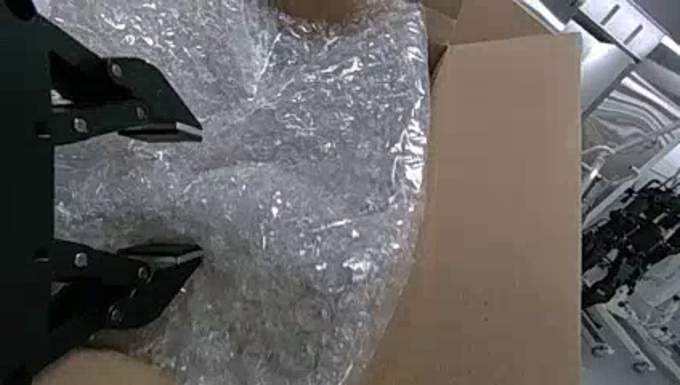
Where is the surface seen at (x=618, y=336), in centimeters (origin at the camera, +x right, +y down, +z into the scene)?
(234.2, 124.3, 295.6)

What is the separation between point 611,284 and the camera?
2482mm

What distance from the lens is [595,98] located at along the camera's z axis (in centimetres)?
425.2

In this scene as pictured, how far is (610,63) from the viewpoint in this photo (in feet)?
13.349

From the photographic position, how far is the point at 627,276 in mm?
2477

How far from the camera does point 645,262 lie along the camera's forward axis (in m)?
2.464

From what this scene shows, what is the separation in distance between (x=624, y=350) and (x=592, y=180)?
56.65 inches

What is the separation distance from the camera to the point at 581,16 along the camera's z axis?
3784 mm

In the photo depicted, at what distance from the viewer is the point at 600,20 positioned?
3755 mm

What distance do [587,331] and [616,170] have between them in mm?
2234

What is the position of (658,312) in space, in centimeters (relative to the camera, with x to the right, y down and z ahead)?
(339.7, 131.1, 374.9)

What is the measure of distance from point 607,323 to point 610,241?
3.439 feet

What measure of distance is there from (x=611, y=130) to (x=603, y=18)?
4.916ft

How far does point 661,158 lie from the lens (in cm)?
407.5

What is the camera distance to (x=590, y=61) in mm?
4116

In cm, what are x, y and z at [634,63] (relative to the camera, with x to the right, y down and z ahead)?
(338.0, -149.4, 403.2)

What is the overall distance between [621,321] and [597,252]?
1.494 meters
